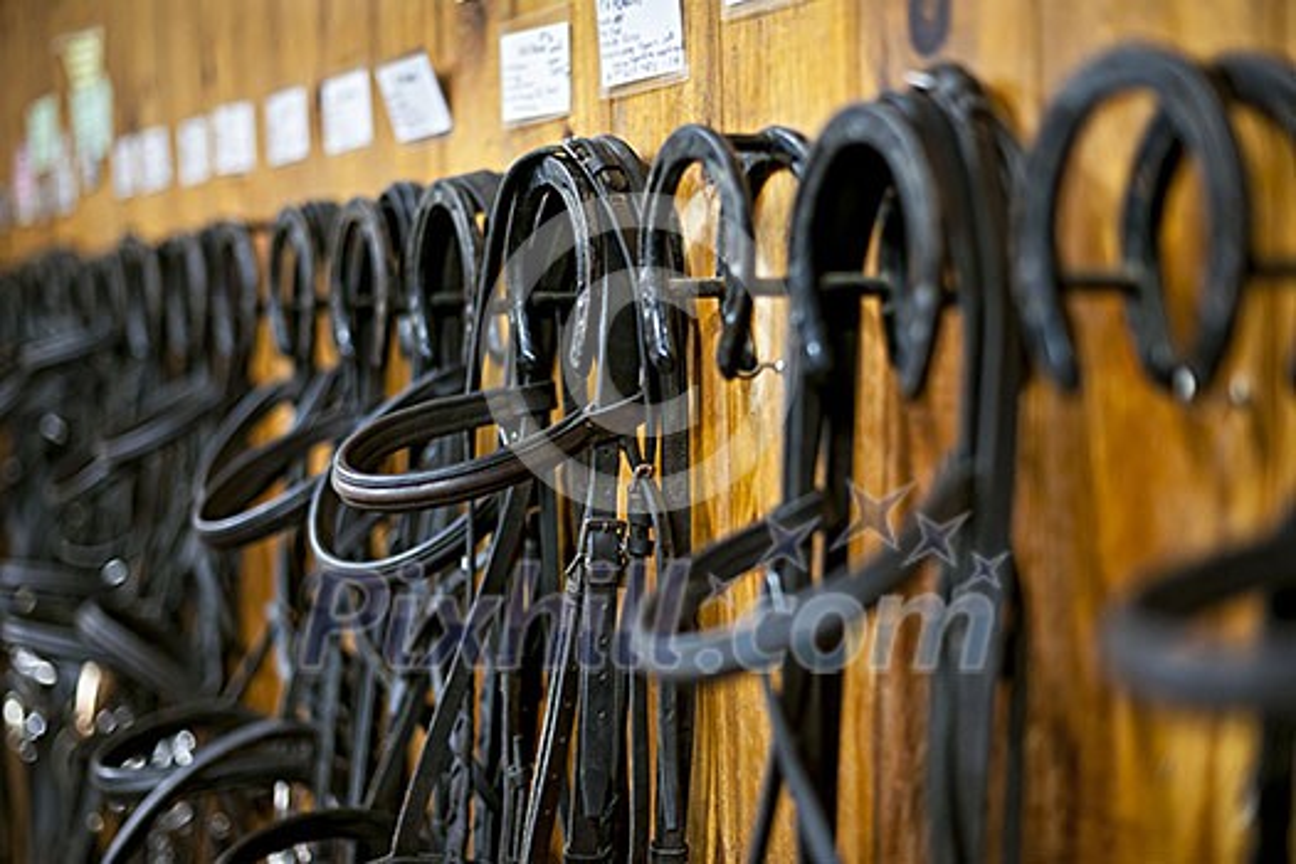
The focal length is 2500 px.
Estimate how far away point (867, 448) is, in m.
1.336
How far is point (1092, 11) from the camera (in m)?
1.193
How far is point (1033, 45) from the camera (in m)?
1.224
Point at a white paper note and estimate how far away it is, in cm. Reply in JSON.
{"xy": [536, 72], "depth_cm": 164.6}
